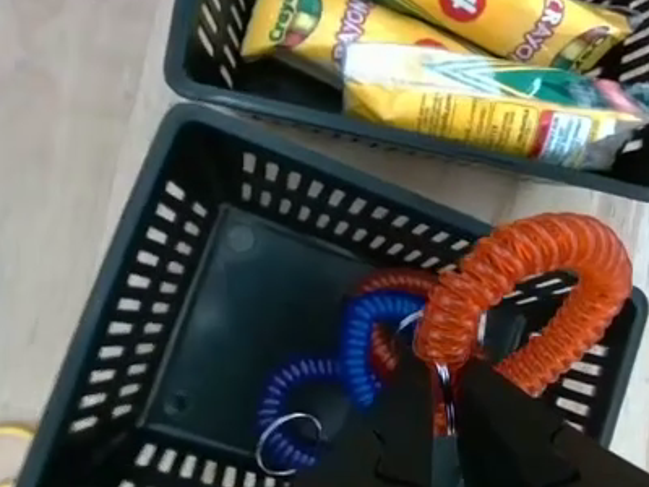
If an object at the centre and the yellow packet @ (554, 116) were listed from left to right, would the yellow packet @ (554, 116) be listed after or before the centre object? after
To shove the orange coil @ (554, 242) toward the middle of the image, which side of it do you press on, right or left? right
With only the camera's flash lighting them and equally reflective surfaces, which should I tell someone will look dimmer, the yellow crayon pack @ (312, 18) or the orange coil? the yellow crayon pack
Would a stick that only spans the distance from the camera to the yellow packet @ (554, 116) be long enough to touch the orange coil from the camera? yes
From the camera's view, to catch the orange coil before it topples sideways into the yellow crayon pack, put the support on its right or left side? left
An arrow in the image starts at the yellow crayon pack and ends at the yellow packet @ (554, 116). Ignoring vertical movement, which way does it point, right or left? right
